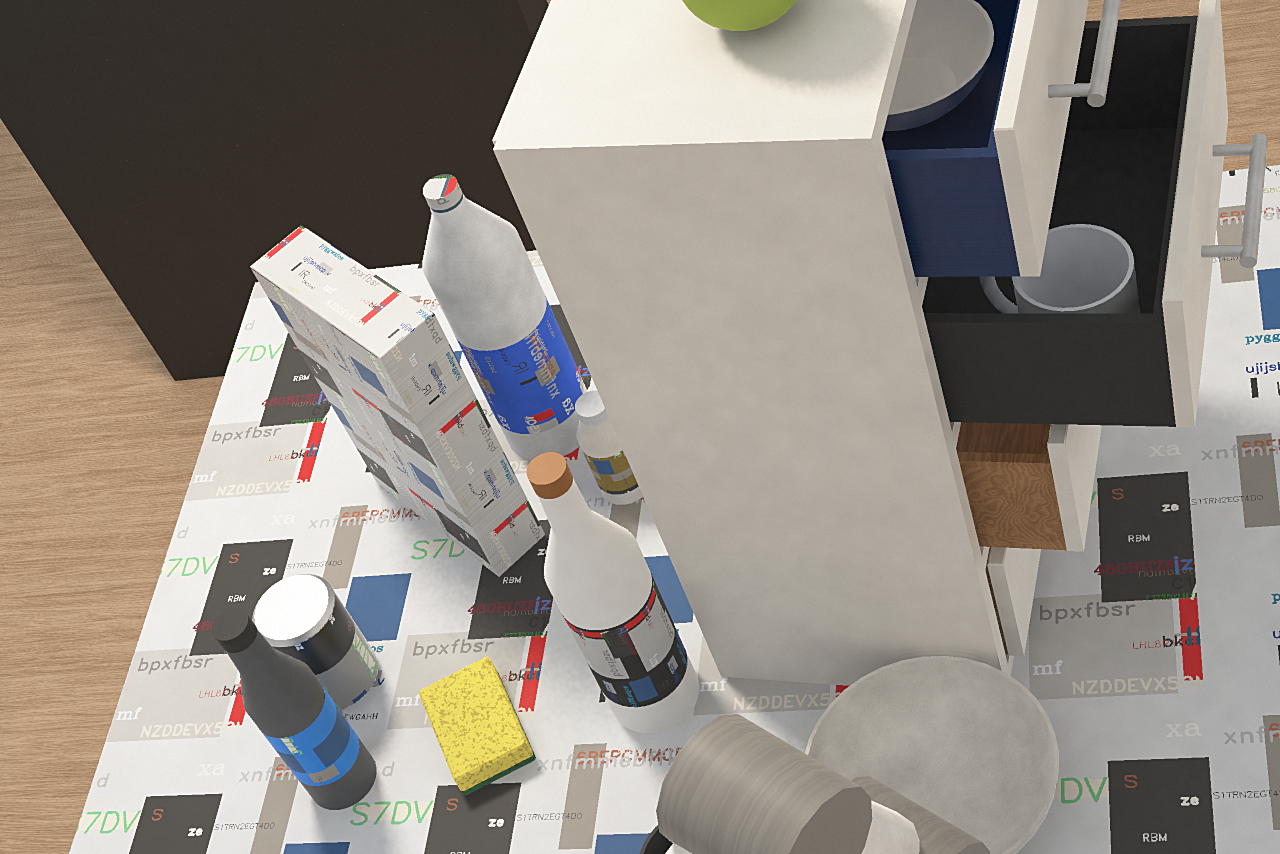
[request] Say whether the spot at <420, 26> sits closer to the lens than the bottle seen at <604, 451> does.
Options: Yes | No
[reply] No
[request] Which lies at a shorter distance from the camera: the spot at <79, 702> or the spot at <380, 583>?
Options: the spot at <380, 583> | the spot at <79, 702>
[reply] the spot at <380, 583>
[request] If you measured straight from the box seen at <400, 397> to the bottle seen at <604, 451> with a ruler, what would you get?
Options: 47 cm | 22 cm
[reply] 22 cm
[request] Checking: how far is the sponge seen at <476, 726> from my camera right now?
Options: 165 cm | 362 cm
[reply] 165 cm
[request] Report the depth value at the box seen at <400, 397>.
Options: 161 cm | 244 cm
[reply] 161 cm
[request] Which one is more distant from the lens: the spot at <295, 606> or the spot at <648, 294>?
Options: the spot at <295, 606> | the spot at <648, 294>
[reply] the spot at <295, 606>
